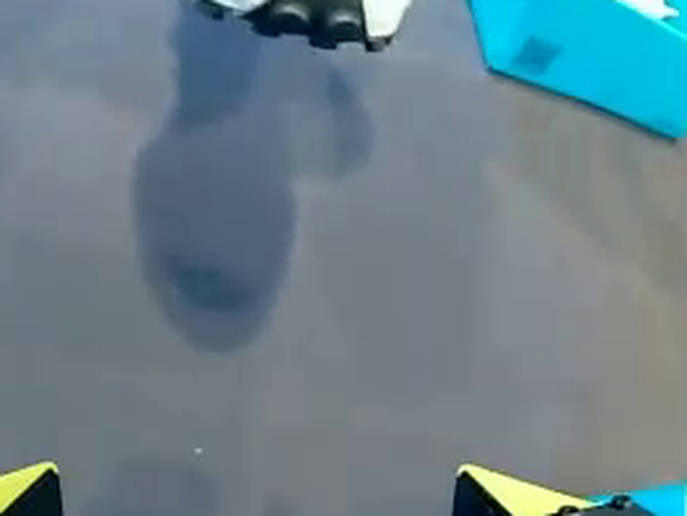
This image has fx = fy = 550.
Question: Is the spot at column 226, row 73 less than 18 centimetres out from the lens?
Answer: no

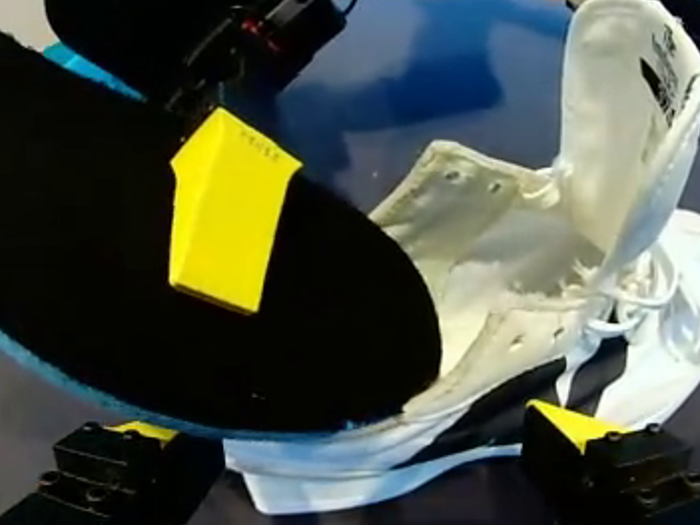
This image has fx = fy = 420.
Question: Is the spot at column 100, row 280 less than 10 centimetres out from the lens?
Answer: yes

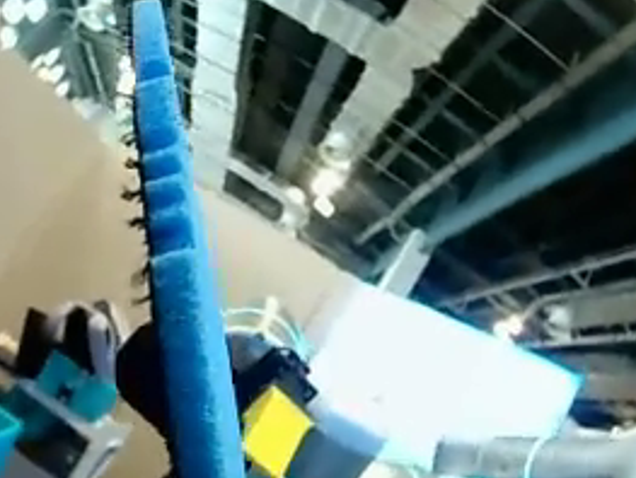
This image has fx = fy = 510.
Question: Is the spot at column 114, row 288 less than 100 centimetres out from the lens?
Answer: no

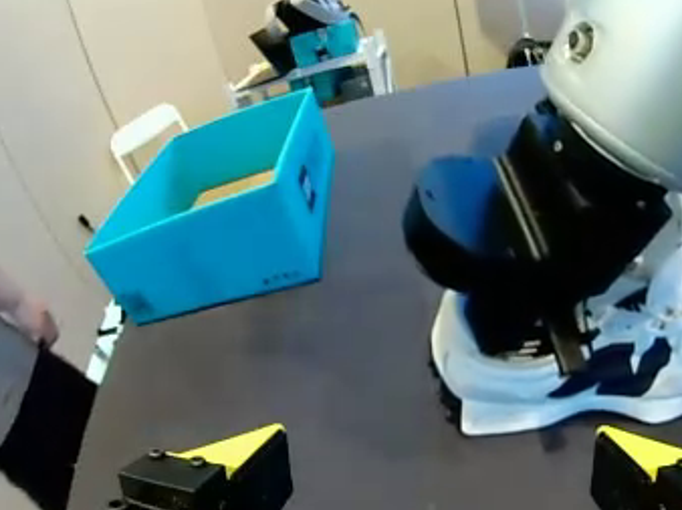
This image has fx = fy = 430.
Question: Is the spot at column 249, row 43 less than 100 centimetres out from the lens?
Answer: no

